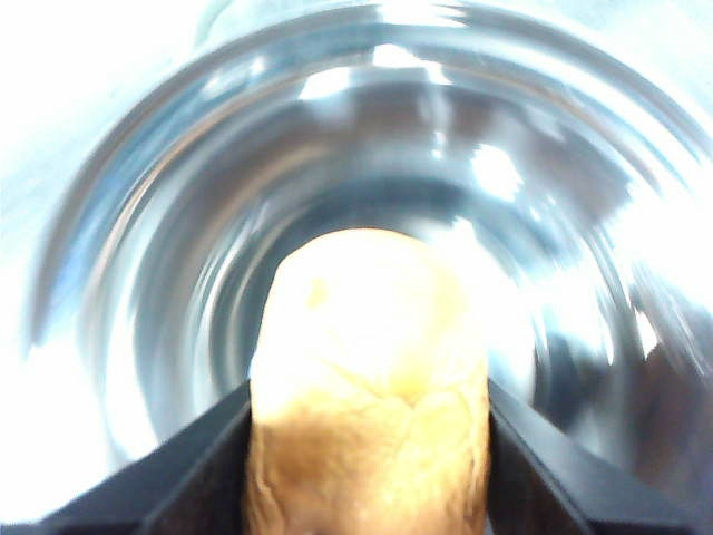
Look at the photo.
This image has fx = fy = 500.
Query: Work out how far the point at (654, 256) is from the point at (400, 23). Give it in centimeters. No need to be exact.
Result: About 12 centimeters apart.
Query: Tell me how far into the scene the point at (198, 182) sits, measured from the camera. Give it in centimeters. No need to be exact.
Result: 19 centimeters from the camera.
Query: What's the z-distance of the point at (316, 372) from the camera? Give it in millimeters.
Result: The point at (316, 372) sits about 87 millimeters away.
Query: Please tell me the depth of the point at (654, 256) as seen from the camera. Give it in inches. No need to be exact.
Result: Estimated at 7 inches.
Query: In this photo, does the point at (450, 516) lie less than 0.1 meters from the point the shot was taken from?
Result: Yes
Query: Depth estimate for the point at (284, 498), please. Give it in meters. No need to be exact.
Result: Depth: 0.08 meters.
